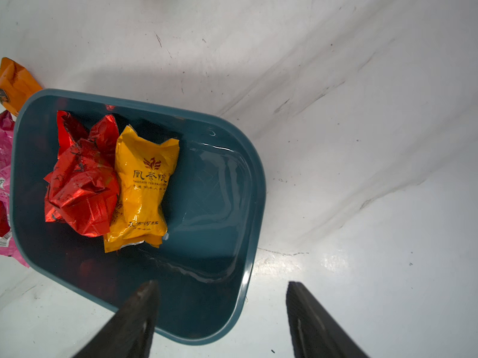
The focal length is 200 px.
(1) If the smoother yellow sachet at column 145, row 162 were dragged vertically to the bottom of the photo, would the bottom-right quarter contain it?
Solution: no
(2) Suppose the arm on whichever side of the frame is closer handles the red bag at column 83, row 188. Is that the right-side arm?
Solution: no
